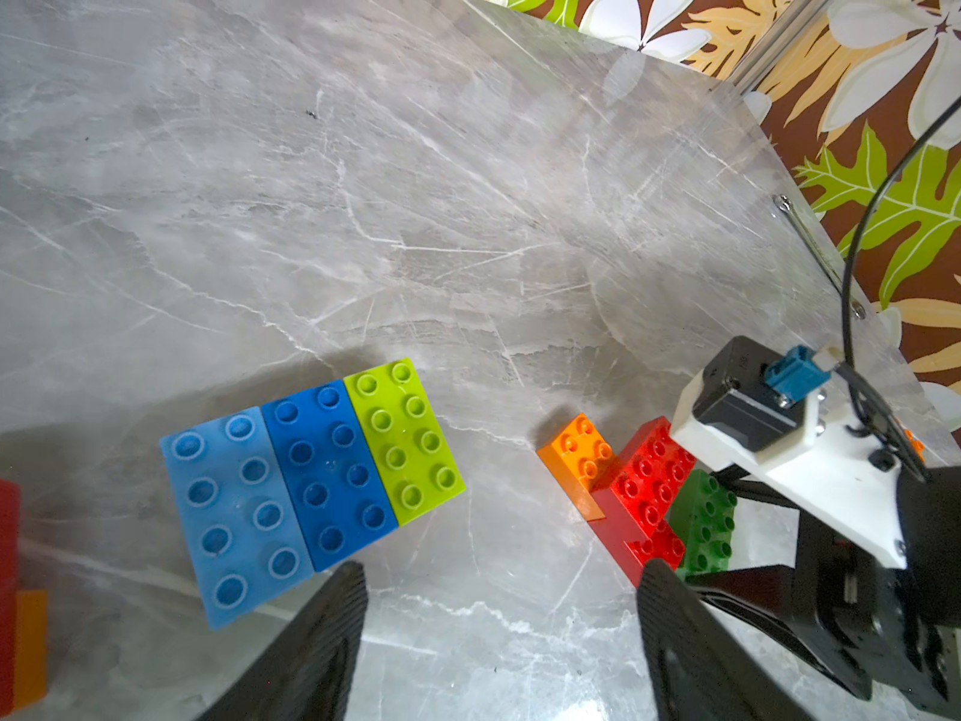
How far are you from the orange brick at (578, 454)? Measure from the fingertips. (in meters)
0.143m
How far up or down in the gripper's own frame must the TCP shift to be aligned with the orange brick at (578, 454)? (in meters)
0.064m down
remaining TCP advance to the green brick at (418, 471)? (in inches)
2.8in
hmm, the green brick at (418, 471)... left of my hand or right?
left
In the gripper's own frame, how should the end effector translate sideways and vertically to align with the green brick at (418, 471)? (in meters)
0.036m left / 0.031m down
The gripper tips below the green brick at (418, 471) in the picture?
yes
